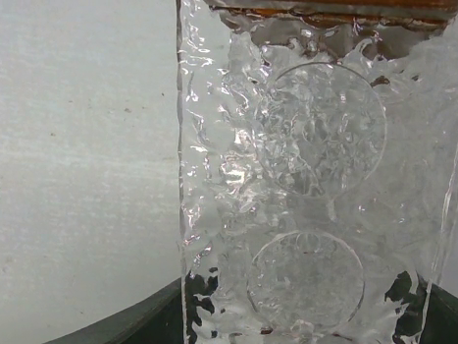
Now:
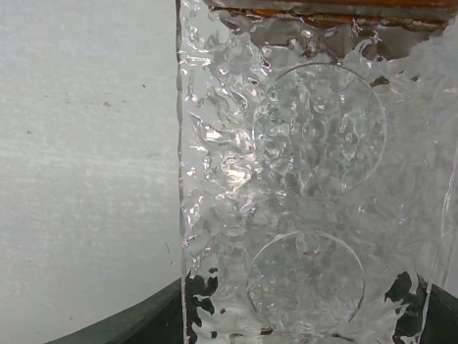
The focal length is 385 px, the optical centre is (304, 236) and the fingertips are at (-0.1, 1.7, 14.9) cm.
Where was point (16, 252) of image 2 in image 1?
[33, 247]
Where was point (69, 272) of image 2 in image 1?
[82, 268]
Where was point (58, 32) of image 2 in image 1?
[85, 43]
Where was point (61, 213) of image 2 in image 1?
[78, 212]
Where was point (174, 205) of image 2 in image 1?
[178, 205]
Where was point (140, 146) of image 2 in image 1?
[156, 150]
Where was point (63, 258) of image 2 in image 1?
[77, 254]
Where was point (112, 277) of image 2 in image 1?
[123, 274]
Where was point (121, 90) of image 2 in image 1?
[141, 98]
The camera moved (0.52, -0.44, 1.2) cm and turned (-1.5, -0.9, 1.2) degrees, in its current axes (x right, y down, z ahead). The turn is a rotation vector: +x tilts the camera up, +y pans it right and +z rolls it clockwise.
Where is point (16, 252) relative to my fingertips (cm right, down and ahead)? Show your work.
In image 1: (33, 247)
Lens distortion: small
Without the rotation = (33, 247) rotated by (1.5, 0.9, -1.2) degrees = (42, 242)
Shift in x = 42 - 16 = 26 px
Pixels from centre = 42 - 304 = -262 px
Depth = (focal length * move right - pixels from centre * move ahead) / shift = (385 * 0.52 - (-262) * 1.2) / 26 = (200.2 - (-314.4)) / 26 = 514.6 / 26 = 19.8 cm
Right of the camera ≈ -15.1 cm
Down from the camera ≈ 0.8 cm
From the fingertips = (right, down, depth) - fingertips = (-15.1, 0.8, 19.8) - (-0.1, 1.7, 14.9) = (-15.0, -0.9, 4.9) cm
Is that point where the fingertips would close? no
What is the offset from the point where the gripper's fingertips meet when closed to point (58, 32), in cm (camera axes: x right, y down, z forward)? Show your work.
In image 1: (85, 43)
Lens distortion: small
Without the rotation = (85, 43) rotated by (1.5, 0.9, -1.2) degrees = (86, 37)
Shift in x = 86 - 58 = 28 px
Pixels from centre = 86 - 304 = -218 px
Depth = (focal length * move right - pixels from centre * move ahead) / shift = (385 * 0.52 - (-218) * 1.2) / 28 = (200.2 - (-261.6)) / 28 = 461.8 / 28 = 16.5 cm
Right of the camera ≈ -10.7 cm
Down from the camera ≈ -8.8 cm
From the fingertips = (right, down, depth) - fingertips = (-10.7, -8.8, 16.5) - (-0.1, 1.7, 14.9) = (-10.6, -10.5, 1.6) cm
Is that point where the fingertips would close? no
